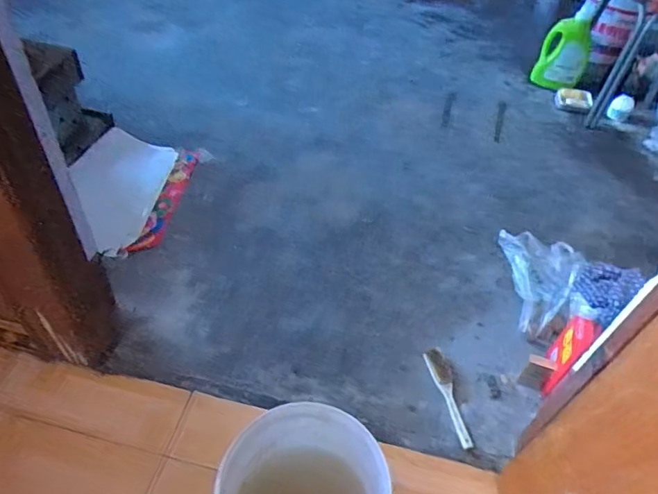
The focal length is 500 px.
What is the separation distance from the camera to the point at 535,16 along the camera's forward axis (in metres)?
2.368

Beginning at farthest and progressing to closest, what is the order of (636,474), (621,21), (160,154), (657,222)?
(621,21) → (160,154) → (657,222) → (636,474)

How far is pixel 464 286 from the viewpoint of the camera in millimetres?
1310

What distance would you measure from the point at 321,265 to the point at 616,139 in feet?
3.894

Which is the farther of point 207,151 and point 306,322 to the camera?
point 207,151

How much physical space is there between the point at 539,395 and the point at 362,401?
38.6 centimetres

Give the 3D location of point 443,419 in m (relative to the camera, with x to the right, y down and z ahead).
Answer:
(0.239, 0.359, 1.041)

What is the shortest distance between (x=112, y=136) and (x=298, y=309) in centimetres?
81.5

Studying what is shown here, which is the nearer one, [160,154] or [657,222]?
[657,222]

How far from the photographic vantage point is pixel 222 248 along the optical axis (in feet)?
4.320

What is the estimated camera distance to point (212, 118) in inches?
67.36

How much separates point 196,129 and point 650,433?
1.456 meters

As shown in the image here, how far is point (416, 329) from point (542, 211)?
0.603m

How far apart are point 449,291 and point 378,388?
341mm

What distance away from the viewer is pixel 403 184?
5.318ft

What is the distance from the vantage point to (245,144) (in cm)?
165.8

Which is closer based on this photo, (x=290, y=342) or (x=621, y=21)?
(x=290, y=342)

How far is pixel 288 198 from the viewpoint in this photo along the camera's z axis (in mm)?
1550

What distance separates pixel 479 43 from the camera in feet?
7.187

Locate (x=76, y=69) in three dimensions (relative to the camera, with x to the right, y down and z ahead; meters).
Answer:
(-0.663, -0.466, 1.310)

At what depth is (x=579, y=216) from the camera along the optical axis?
58.82 inches

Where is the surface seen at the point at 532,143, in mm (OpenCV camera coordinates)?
(712, -363, 1747)

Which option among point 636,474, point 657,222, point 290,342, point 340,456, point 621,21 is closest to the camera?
point 636,474
